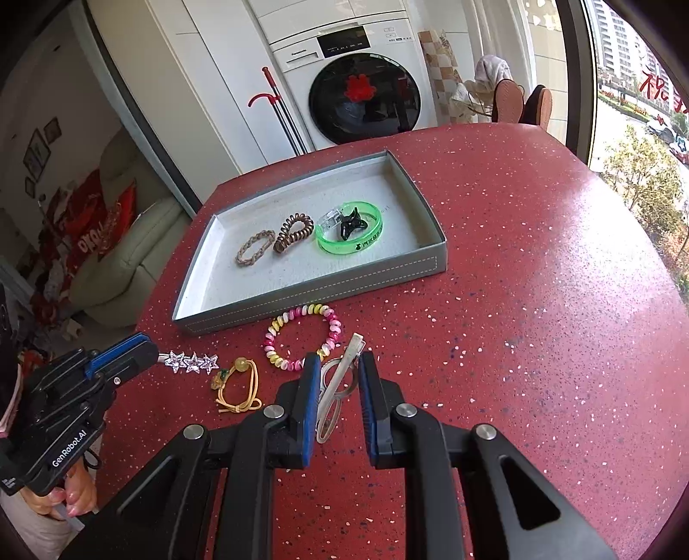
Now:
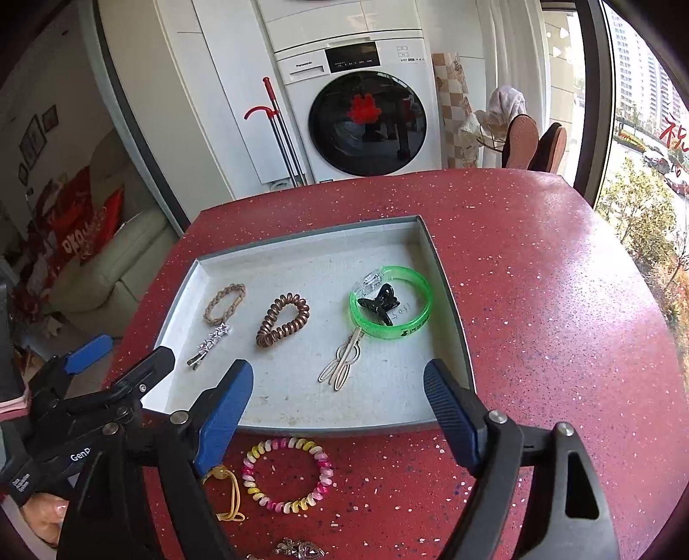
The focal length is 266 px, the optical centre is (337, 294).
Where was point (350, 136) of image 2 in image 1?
[349, 115]
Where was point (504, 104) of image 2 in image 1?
[489, 72]
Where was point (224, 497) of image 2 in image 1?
[244, 389]
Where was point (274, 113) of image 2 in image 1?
[275, 99]
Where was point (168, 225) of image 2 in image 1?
[182, 212]
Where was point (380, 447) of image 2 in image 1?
[378, 320]
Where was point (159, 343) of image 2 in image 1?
[188, 273]
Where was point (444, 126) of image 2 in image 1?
[438, 99]
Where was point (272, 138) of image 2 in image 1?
[276, 122]
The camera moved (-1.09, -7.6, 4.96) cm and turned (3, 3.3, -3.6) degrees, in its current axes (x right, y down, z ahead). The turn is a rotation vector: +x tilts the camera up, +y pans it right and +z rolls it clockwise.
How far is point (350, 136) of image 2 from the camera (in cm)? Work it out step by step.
Match in image 1: (349, 115)
Lens distortion: too large to triangulate
Estimated depth ≈ 97.7 cm
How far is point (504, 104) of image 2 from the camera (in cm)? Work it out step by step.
Match in image 1: (489, 72)
Lens distortion: too large to triangulate
Estimated depth ≈ 56.6 cm
